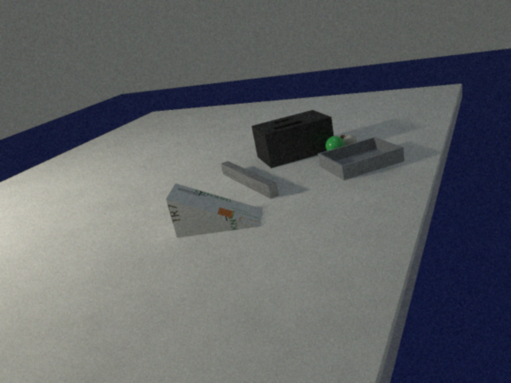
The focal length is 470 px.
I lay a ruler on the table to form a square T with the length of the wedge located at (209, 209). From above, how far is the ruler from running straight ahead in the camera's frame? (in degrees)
4
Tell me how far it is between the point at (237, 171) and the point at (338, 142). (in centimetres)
16
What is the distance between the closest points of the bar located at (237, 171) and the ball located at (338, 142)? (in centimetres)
13
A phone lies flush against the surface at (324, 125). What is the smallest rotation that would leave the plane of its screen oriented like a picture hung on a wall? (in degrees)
0
